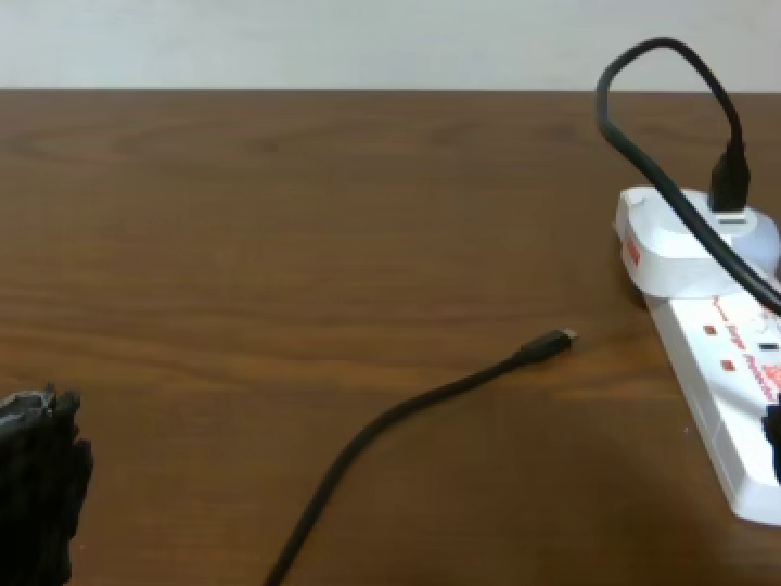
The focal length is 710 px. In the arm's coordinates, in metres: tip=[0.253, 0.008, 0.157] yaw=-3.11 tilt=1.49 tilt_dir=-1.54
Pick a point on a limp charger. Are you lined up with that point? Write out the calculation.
Limp charger: pixel (547, 344)
Where the gripper would land, going straight down: below the picture
Error right in the picture ~ 0.062 m
Error up in the picture ~ 0.195 m
Picture right, in the arm's axes = (cos(yaw), sin(yaw)) = (cos(-3.11), sin(-3.11)) = (-1.000, -0.032)
Picture up, in the arm's axes = (-sin(yaw), cos(yaw)) = (0.032, -1.000)
Move = error right * picture right + error up * picture up = 0.062 * (-1.000, -0.032) + 0.195 * (0.032, -1.000) = (-0.056, -0.197) m
Goal = tip + move = (0.253, 0.008) + (-0.056, -0.197) = (0.197, -0.189) m
Distance to move = sqrt((-0.056)**2 + (-0.197)**2) = 0.205 m
Lined up (within 0.02 m)? 0.205 >= 0.02, so no
